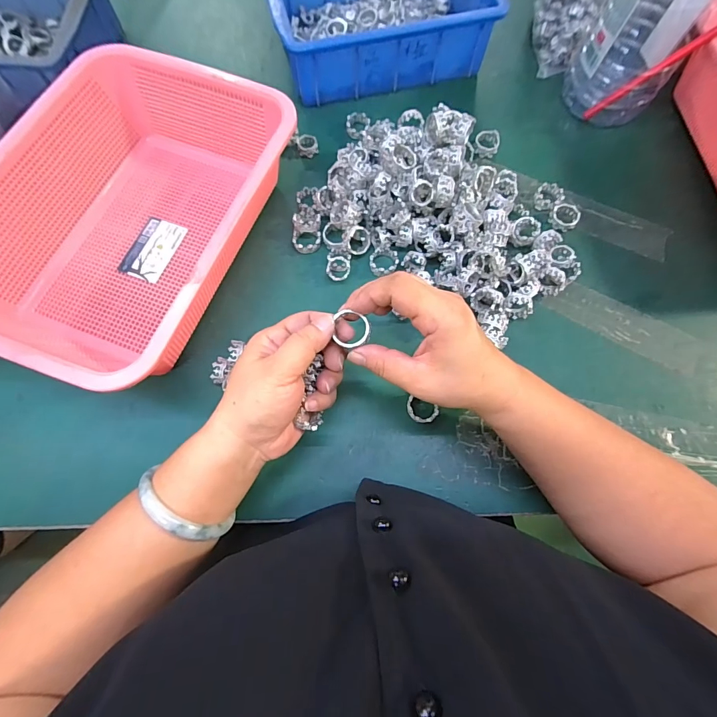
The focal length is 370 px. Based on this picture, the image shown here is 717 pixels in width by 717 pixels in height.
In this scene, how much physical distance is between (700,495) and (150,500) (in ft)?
1.166

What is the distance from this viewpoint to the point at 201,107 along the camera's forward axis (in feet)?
1.227

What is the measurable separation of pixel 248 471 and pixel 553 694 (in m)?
0.193

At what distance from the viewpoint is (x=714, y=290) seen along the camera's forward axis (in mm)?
371

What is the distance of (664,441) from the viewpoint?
0.327 m

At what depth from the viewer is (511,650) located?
0.507ft

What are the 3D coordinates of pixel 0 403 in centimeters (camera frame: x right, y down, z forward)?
(-31.5, 4.0, 33.0)

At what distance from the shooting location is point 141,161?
41.0 cm

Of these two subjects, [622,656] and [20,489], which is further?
[20,489]

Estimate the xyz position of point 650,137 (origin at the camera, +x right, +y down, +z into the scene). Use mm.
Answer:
(335, -254, 430)

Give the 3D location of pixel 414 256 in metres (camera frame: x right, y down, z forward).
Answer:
(0.053, -0.098, 0.359)

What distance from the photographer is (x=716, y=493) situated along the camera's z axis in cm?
24.9

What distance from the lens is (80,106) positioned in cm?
35.8

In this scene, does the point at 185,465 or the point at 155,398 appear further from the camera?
the point at 155,398

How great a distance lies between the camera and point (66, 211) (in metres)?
0.374

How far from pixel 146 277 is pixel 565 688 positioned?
16.44 inches

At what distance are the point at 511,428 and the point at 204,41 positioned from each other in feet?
1.943

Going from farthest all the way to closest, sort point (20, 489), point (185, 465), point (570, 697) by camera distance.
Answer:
1. point (20, 489)
2. point (185, 465)
3. point (570, 697)

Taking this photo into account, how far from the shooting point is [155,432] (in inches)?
13.05

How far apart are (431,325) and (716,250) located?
36.2cm

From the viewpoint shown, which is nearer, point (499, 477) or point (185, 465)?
point (185, 465)

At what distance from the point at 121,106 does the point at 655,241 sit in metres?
0.566

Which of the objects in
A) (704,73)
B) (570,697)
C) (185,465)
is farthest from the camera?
(704,73)
